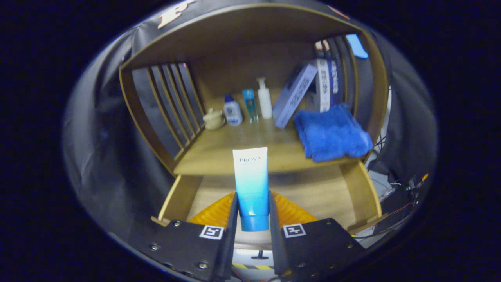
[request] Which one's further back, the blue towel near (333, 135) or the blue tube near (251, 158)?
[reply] The blue towel is the farther one.
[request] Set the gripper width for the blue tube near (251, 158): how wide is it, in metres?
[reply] I'd put it at 0.034 metres.
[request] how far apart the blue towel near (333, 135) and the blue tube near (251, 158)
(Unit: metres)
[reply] Roughly 0.212 metres.
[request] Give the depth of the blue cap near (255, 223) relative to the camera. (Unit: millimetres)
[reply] The camera is 115 millimetres from the blue cap near (255, 223).
